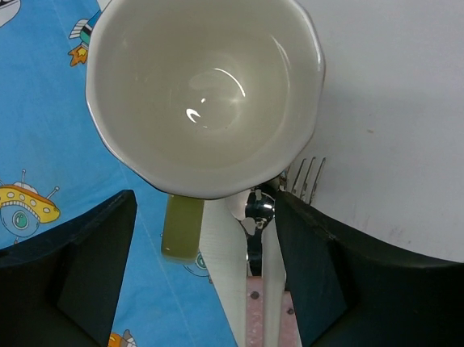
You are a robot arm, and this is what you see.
Operator: Which should be considered farther from the gripper's fingertips, the cream-lined cup or the light green handle?
Robot: the cream-lined cup
Operator: On which side of the gripper does the blue cartoon-print placemat near x=31, y=165 appear in the picture, right or left?
Robot: left
Operator: With a forward move of 8.6 cm, do the fingertips end up short of where they'd be level with the blue cartoon-print placemat near x=31, y=165? Return a boolean.
Robot: false
Operator: To drag the light green handle across to the blue cartoon-print placemat near x=31, y=165, does it go up or down in the image?
Robot: up
